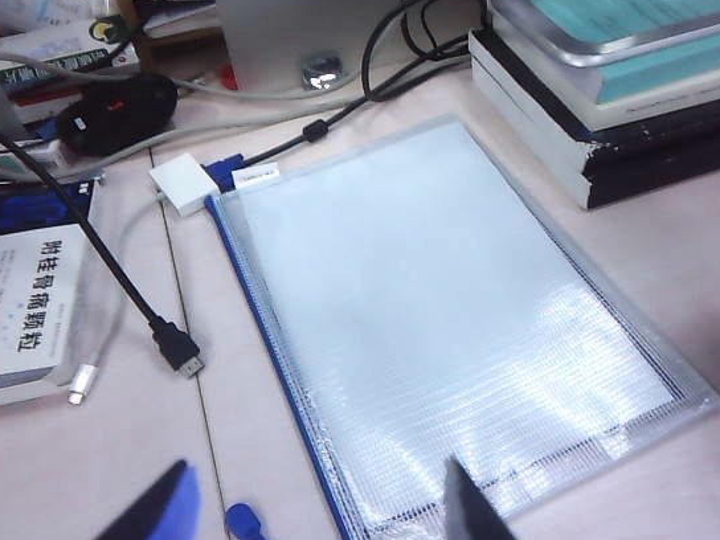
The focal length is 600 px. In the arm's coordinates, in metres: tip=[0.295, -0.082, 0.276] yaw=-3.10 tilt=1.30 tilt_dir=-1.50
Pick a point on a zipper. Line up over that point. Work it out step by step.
Zipper: pixel (278, 355)
Going straight down, the gripper lands: below the image
Offset right in the image: about -0.083 m
Offset up in the image: about 0.195 m
Image right, in the arm's axes = (cos(yaw), sin(yaw)) = (cos(-3.10), sin(-3.10)) = (-0.999, -0.042)
Image up, in the arm's axes = (-sin(yaw), cos(yaw)) = (0.042, -0.999)
Move = offset right * image right + offset up * image up = -0.083 * (-0.999, -0.042) + 0.195 * (0.042, -0.999) = (0.091, -0.191) m
Goal = tip + move = (0.295, -0.082) + (0.091, -0.191) = (0.386, -0.273) m
Distance to move = sqrt(0.091^2 + (-0.191)^2) = 0.212 m
Already lined up (within 0.02 m)? 0.212 >= 0.02, so no
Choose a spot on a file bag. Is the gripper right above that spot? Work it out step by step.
File bag: pixel (450, 318)
Going straight down, the gripper lands: below the image
Offset right in the image: about 0.035 m
Offset up in the image: about 0.225 m
Image right, in the arm's axes = (cos(yaw), sin(yaw)) = (cos(-3.10), sin(-3.10)) = (-0.999, -0.042)
Image up, in the arm's axes = (-sin(yaw), cos(yaw)) = (0.042, -0.999)
Move = offset right * image right + offset up * image up = 0.035 * (-0.999, -0.042) + 0.225 * (0.042, -0.999) = (-0.026, -0.226) m
Goal = tip + move = (0.295, -0.082) + (-0.026, -0.226) = (0.269, -0.308) m
Distance to move = sqrt((-0.026)^2 + (-0.226)^2) = 0.227 m
Lined up (within 0.02 m)? 0.227 >= 0.02, so no
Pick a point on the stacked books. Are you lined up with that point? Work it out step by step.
Stacked books: pixel (629, 66)
Going straight down, the gripper lands: below the image
Offset right in the image: about 0.183 m
Offset up in the image: about 0.381 m
Image right, in the arm's axes = (cos(yaw), sin(yaw)) = (cos(-3.10), sin(-3.10)) = (-0.999, -0.042)
Image up, in the arm's axes = (-sin(yaw), cos(yaw)) = (0.042, -0.999)
Move = offset right * image right + offset up * image up = 0.183 * (-0.999, -0.042) + 0.381 * (0.042, -0.999) = (-0.167, -0.388) m
Goal = tip + move = (0.295, -0.082) + (-0.167, -0.388) = (0.128, -0.470) m
Distance to move = sqrt((-0.167)^2 + (-0.388)^2) = 0.422 m
Lined up (within 0.02 m)? 0.422 >= 0.02, so no
